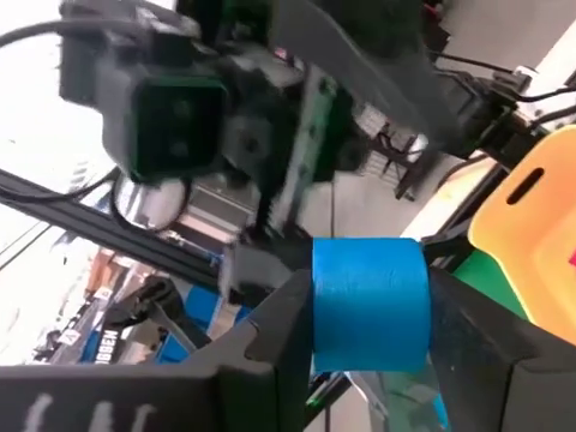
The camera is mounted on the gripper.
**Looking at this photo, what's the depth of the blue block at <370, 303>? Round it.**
Roughly 10 cm.

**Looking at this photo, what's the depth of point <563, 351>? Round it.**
Roughly 6 cm.

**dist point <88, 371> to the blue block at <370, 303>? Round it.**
Roughly 7 cm.

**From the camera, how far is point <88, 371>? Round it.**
Roughly 4 cm.

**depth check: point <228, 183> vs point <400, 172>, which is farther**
Point <400, 172>.

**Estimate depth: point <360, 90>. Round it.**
Roughly 12 cm.

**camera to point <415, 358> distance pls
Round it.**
Roughly 10 cm.

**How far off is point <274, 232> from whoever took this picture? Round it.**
Roughly 20 cm.

